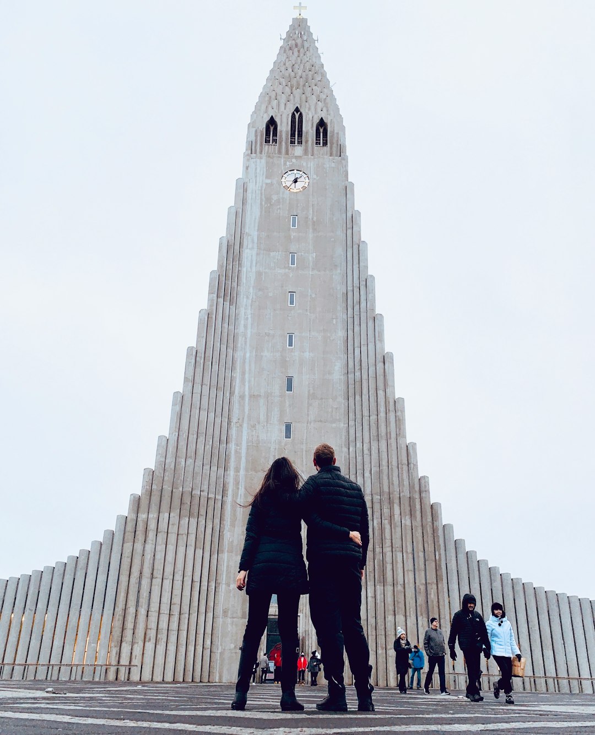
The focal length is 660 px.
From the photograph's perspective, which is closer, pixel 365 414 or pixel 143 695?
pixel 143 695

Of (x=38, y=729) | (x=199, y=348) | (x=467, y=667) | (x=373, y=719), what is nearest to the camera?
(x=38, y=729)

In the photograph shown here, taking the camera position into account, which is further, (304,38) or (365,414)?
(304,38)

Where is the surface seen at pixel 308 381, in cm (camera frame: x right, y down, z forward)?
(42, 56, 2575)

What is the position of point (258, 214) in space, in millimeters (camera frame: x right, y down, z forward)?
(-1723, -6699, 29031)

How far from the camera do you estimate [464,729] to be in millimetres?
3223

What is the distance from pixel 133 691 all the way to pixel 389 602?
14.1m

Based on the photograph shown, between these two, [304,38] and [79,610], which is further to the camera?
[304,38]

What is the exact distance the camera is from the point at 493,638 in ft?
30.2

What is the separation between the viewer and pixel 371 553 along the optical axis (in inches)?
895

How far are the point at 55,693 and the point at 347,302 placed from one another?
21.5m

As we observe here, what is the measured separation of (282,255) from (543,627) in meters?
17.2

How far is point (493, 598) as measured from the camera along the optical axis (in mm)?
22297

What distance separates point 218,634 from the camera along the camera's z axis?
2141 cm

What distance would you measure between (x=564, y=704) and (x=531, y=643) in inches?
648

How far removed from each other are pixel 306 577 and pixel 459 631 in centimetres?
529

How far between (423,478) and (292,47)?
78.3ft

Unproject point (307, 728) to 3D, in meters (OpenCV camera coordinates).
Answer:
(0.05, 1.71, 3.15)

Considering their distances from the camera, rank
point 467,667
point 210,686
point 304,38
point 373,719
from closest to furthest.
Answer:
1. point 373,719
2. point 467,667
3. point 210,686
4. point 304,38

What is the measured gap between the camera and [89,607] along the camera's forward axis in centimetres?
2150

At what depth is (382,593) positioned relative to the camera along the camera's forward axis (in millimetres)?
21688

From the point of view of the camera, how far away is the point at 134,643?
20.8m

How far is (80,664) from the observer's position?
20641 mm
